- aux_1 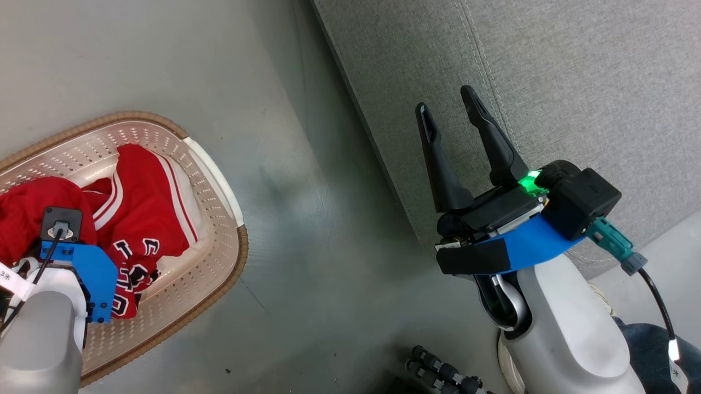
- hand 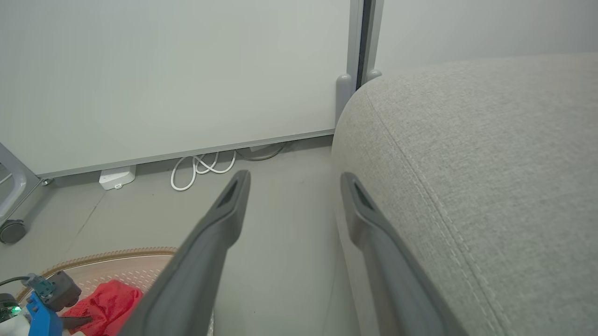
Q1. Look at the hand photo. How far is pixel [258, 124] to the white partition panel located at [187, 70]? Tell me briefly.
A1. I get 213 mm.

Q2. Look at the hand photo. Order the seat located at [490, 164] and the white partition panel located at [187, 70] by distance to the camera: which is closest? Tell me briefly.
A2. The seat is the nearer one.

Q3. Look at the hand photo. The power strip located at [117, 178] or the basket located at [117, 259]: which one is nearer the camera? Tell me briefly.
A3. The basket is nearer.

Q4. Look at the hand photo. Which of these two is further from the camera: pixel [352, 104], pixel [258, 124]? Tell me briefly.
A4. I'd go with pixel [258, 124].

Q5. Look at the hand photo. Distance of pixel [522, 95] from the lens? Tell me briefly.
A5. I'd say 208 mm.

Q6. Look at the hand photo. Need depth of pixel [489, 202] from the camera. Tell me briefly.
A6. Estimated at 144 mm.

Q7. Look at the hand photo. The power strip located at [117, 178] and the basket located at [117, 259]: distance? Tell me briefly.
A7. About 427 mm apart.

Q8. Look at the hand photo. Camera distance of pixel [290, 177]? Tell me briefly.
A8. That's 658 mm.

